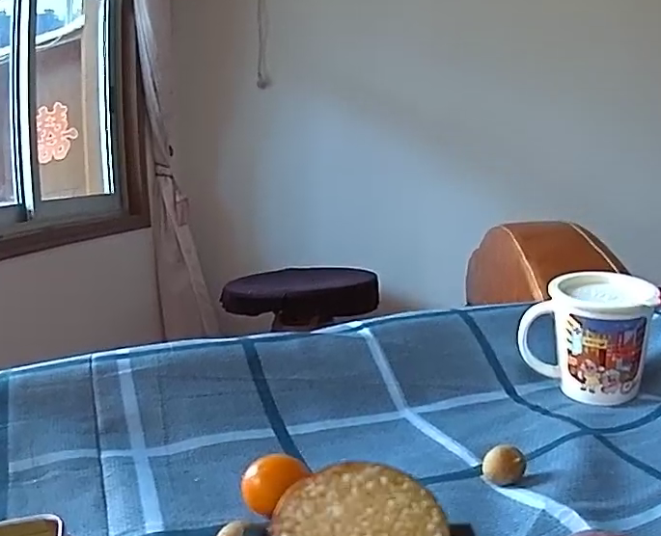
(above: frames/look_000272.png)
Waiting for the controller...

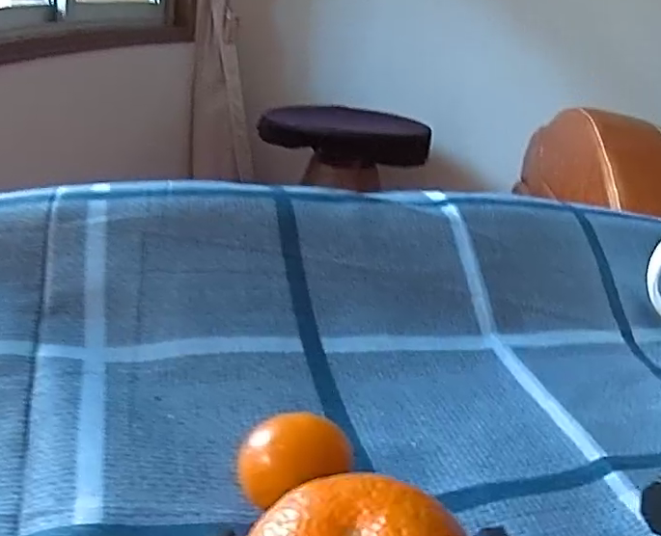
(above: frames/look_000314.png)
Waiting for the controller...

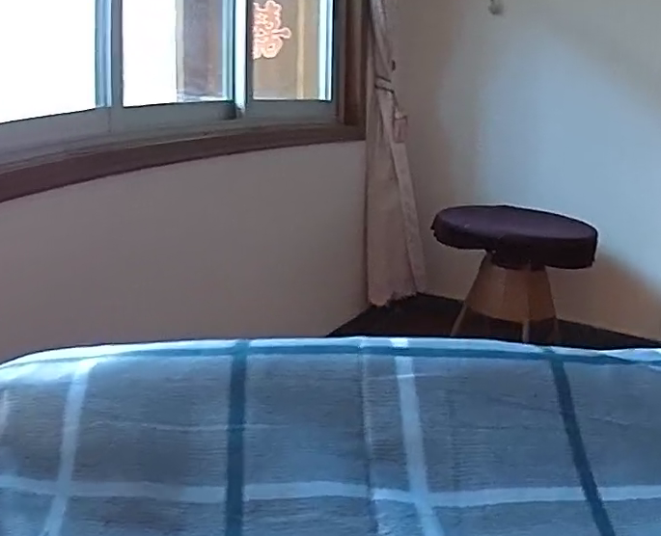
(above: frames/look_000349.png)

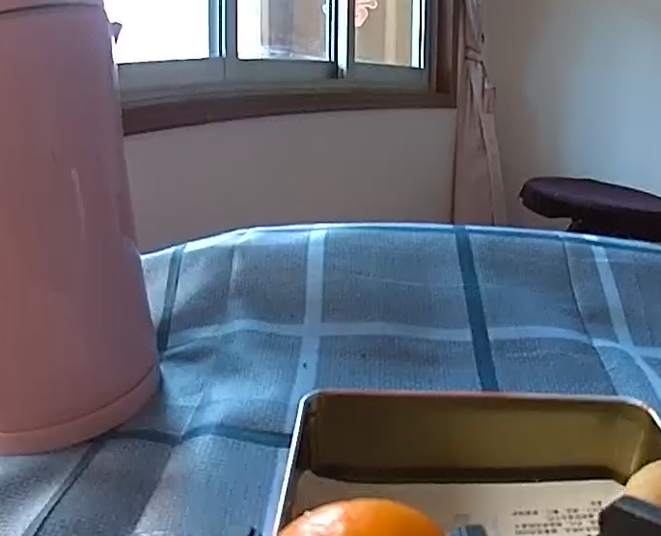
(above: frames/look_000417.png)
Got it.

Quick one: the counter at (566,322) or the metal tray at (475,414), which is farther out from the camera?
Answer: The counter
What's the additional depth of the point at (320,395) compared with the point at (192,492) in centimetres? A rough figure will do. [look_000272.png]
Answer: 12 centimetres
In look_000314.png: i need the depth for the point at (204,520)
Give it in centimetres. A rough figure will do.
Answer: 18 centimetres
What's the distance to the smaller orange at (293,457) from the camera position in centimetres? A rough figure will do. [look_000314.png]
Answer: 19 centimetres
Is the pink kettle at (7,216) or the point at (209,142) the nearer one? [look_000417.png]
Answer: The pink kettle at (7,216)
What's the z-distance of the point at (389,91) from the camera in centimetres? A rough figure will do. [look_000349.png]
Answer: 230 centimetres
